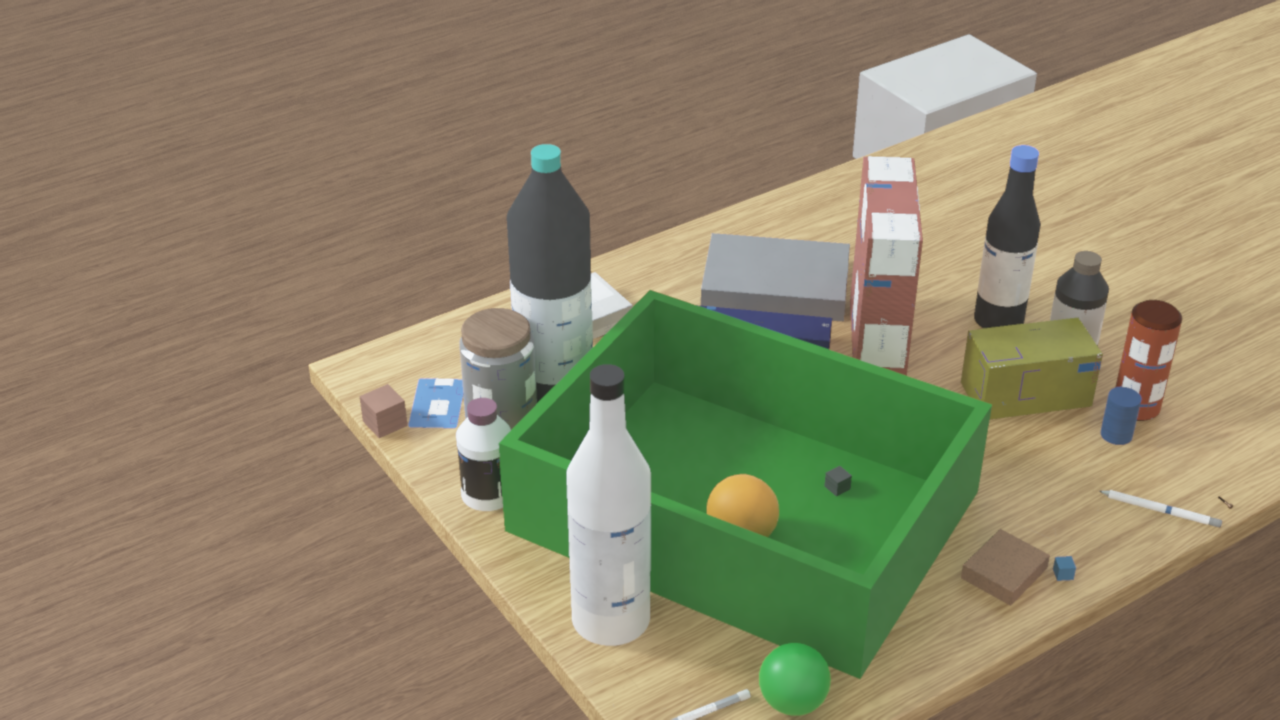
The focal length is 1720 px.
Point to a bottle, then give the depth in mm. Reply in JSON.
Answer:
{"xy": [1010, 246], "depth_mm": 1962}

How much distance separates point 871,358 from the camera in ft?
6.326

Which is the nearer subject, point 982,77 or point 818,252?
point 818,252

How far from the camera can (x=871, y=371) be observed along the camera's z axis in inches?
70.39

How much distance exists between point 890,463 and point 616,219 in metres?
1.784

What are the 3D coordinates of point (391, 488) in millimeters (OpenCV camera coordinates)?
(-419, 217, 2905)

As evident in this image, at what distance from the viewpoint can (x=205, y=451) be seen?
2.980m

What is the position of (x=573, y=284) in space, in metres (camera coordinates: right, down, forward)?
(-0.071, -0.080, 1.826)

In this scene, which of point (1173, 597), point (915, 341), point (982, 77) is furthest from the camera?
point (982, 77)

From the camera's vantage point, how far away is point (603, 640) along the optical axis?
1.645 meters

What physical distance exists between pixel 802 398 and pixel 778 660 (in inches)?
15.13

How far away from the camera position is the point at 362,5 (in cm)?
432.0

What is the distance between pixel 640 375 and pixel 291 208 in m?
1.846

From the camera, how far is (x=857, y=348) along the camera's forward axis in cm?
192.2

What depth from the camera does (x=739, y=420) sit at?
6.259 ft

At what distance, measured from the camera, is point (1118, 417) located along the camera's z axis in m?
1.857

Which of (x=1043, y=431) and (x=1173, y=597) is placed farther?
(x=1173, y=597)

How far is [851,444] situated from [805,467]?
5.7cm
